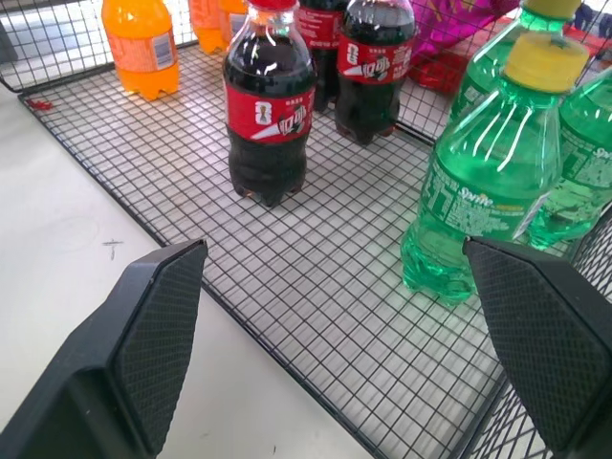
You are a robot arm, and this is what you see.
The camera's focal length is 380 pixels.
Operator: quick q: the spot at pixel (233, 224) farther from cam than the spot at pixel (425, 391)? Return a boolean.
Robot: True
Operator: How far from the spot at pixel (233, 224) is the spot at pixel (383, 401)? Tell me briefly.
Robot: Around 164 millimetres.
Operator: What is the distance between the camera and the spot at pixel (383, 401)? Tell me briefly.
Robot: It's roughly 216 millimetres from the lens.
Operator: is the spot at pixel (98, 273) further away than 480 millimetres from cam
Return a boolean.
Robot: False
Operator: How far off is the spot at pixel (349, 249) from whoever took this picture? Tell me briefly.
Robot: Its depth is about 290 millimetres.
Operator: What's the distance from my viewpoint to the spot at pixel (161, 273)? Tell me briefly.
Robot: I'd estimate 76 millimetres.
